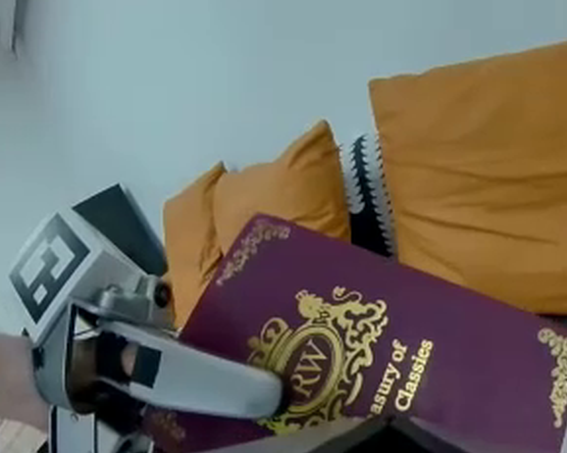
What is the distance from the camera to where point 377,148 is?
1.826ft

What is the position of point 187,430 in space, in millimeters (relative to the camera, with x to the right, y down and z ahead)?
(-64, 115, 157)

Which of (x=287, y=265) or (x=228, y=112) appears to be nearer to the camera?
(x=287, y=265)

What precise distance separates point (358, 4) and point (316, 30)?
10.7cm

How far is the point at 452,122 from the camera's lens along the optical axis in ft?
1.058

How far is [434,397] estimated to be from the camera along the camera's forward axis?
136mm

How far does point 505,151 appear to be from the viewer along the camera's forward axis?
0.274 meters

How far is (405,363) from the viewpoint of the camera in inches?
5.89

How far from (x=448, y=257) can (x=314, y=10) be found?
1.907 feet

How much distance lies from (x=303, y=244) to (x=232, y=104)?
0.761m

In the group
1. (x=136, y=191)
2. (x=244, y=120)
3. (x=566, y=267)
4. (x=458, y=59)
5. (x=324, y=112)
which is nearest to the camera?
(x=566, y=267)

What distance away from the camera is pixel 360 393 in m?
0.148

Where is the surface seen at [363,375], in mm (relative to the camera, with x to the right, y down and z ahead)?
(42, 86, 152)

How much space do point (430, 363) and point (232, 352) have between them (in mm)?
121

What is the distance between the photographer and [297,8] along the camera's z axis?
61.0 cm

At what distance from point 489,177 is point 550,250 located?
4.46 inches

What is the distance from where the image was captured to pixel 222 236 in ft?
2.427

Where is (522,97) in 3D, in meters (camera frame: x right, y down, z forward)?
(0.253, -0.162, 0.254)

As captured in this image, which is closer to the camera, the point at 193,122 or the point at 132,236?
the point at 193,122

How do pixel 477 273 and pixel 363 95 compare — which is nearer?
pixel 477 273

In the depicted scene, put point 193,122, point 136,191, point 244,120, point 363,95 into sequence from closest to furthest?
point 363,95, point 244,120, point 193,122, point 136,191

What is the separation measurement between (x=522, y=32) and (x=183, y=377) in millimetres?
628

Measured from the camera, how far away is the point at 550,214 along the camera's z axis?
9.34 inches
